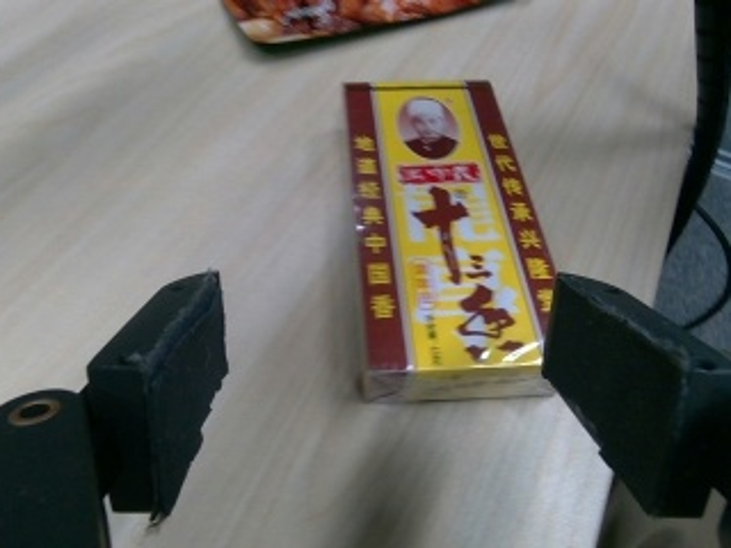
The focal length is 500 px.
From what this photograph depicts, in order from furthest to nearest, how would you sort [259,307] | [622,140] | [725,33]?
[622,140]
[725,33]
[259,307]

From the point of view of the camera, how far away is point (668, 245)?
196mm

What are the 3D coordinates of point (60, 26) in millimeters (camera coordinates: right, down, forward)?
(-152, -124, 237)

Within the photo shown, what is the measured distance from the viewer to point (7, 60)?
0.22 meters

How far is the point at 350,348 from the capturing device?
6.13 inches

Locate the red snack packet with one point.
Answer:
[339,17]

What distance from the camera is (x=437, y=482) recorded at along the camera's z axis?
0.14 metres

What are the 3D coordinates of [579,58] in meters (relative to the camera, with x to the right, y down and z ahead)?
(0.105, -0.107, 0.248)

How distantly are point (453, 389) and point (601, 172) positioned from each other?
123 millimetres

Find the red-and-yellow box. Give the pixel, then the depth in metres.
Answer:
(442,236), 0.152 metres

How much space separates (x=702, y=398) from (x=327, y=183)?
148 millimetres

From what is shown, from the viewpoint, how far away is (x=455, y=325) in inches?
5.34

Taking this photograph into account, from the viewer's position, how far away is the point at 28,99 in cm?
20.8

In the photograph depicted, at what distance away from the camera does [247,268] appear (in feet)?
0.55

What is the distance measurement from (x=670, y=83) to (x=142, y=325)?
265 mm

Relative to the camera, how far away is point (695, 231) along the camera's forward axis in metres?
1.03

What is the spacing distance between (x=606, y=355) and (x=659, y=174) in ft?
0.52

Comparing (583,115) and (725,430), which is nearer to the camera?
(725,430)

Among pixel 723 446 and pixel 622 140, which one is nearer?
pixel 723 446
